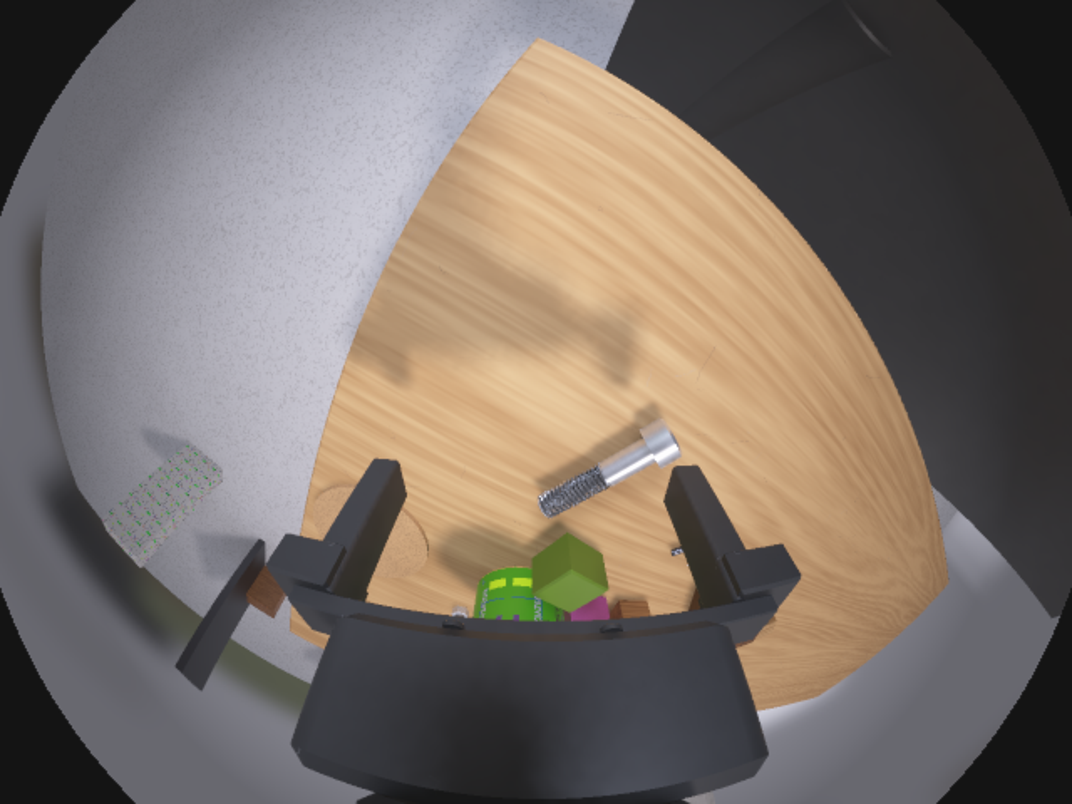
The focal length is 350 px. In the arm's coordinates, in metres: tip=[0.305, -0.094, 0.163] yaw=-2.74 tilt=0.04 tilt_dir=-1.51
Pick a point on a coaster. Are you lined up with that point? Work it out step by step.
Coaster: at (401, 545)
Where the gripper would land: (535, 411)
Gap right in the picture: about -0.094 m
Gap up in the picture: about -0.107 m
Picture right, in the arm's axes = (cos(yaw), sin(yaw)) = (cos(-2.74), sin(-2.74)) = (-0.920, -0.391)
Picture up, in the arm's axes = (-sin(yaw), cos(yaw)) = (0.391, -0.920)
Move = gap right * picture right + gap up * picture up = -0.094 * (-0.920, -0.391) + (-0.107) * (0.391, -0.920) = (0.045, 0.135) m
Goal = tip + move = (0.305, -0.094) + (0.045, 0.135) = (0.350, 0.041) m
Length of the move = sqrt(0.045^2 + 0.135^2) = 0.142 m
Lined up (within 0.02 m)? 0.142 >= 0.02, so no
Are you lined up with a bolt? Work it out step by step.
Bolt: at (613, 469)
Where the gripper would land: (535, 411)
Gap right in the picture: about 0.043 m
Gap up in the picture: about -0.025 m
Picture right, in the arm's axes = (cos(yaw), sin(yaw)) = (cos(-2.74), sin(-2.74)) = (-0.920, -0.391)
Picture up, in the arm's axes = (-sin(yaw), cos(yaw)) = (0.391, -0.920)
Move = gap right * picture right + gap up * picture up = 0.043 * (-0.920, -0.391) + (-0.025) * (0.391, -0.920) = (-0.049, 0.006) m
Goal = tip + move = (0.305, -0.094) + (-0.049, 0.006) = (0.256, -0.088) m
Length of the move = sqrt((-0.049)^2 + 0.006^2) = 0.049 m
Lined up (within 0.02 m)? 0.049 >= 0.02, so no
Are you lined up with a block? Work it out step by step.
Block: at (568, 573)
Where the gripper would land: (535, 411)
Gap right in the picture: about 0.021 m
Gap up in the picture: about -0.091 m
Picture right, in the arm's axes = (cos(yaw), sin(yaw)) = (cos(-2.74), sin(-2.74)) = (-0.920, -0.391)
Picture up, in the arm's axes = (-sin(yaw), cos(yaw)) = (0.391, -0.920)
Move = gap right * picture right + gap up * picture up = 0.021 * (-0.920, -0.391) + (-0.091) * (0.391, -0.920) = (-0.055, 0.076) m
Goal = tip + move = (0.305, -0.094) + (-0.055, 0.076) = (0.250, -0.018) m
Length of the move = sqrt((-0.055)^2 + 0.076^2) = 0.094 m
Lined up (within 0.02 m)? 0.094 >= 0.02, so no
